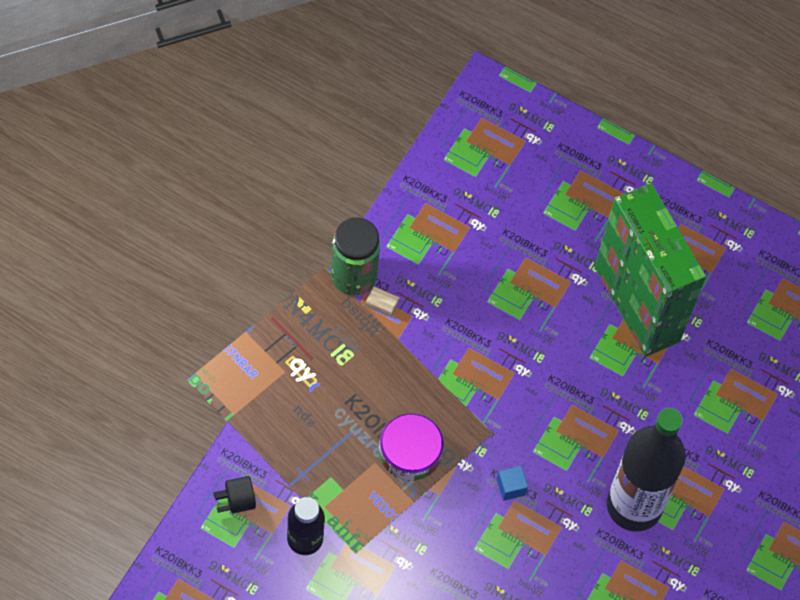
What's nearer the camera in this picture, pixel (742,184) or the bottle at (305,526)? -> the bottle at (305,526)
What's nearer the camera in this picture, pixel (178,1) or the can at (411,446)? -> the can at (411,446)
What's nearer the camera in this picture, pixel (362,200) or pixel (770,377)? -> pixel (770,377)
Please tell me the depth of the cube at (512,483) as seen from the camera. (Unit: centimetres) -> 319 centimetres
